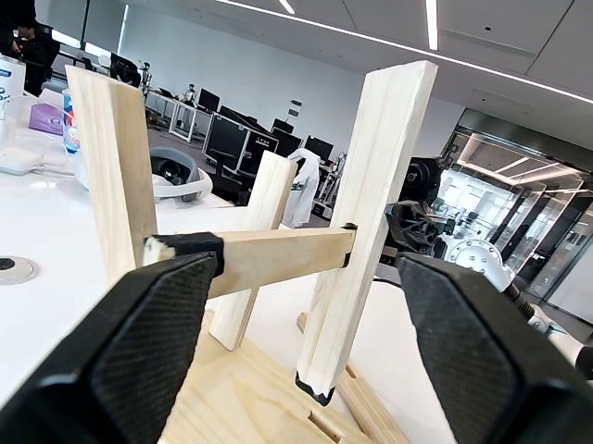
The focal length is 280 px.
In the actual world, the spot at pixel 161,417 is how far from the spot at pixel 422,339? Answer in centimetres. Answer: 7.0 cm
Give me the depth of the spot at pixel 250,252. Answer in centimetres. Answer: 13.2 cm
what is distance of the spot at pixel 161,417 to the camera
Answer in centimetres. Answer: 6.4 cm
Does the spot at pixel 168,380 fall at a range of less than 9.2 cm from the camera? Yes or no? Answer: Yes
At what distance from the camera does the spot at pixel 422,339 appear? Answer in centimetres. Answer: 8.1 cm
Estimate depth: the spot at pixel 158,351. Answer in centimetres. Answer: 6.3 cm
